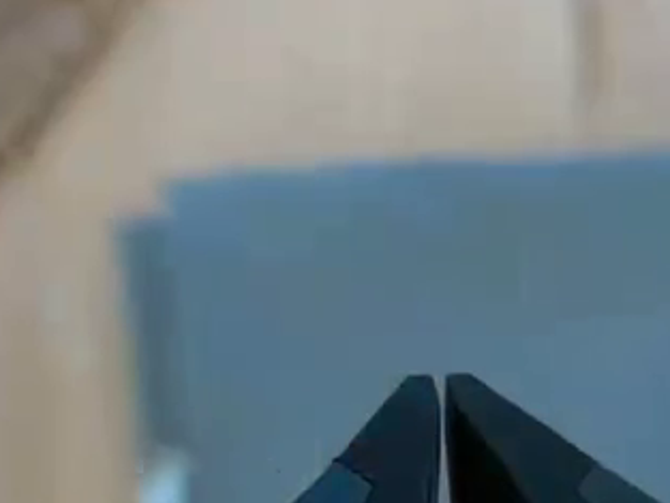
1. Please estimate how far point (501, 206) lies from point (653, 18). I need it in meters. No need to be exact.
0.07
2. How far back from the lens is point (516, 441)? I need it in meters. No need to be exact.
0.08
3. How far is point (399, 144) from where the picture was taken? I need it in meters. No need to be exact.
0.19
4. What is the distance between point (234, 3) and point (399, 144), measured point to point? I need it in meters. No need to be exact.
0.06
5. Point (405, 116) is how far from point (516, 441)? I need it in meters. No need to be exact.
0.13
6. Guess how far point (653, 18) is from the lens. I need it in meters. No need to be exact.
0.19
